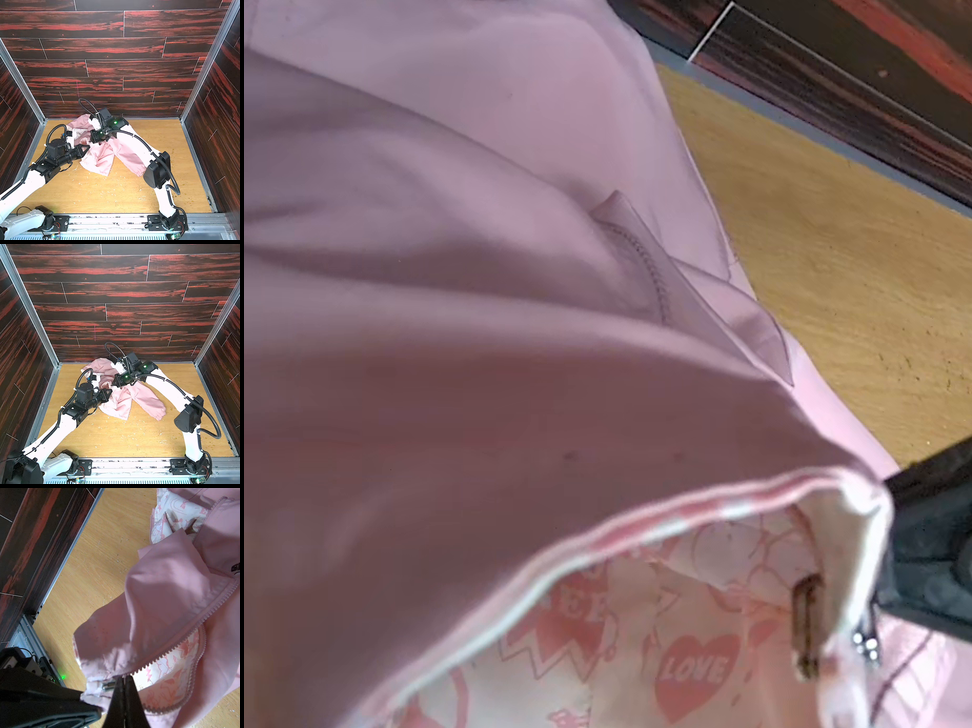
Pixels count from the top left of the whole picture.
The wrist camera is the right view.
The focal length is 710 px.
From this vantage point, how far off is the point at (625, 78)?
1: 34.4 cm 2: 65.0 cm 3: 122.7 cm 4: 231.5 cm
1: 34.4 cm
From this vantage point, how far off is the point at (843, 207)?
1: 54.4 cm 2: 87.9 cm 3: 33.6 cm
1: 54.4 cm
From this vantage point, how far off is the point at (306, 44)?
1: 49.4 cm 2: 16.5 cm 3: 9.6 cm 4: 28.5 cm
4: 28.5 cm
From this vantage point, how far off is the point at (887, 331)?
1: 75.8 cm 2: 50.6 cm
2: 50.6 cm
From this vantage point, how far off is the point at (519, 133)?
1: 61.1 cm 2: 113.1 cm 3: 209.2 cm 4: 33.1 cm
4: 33.1 cm
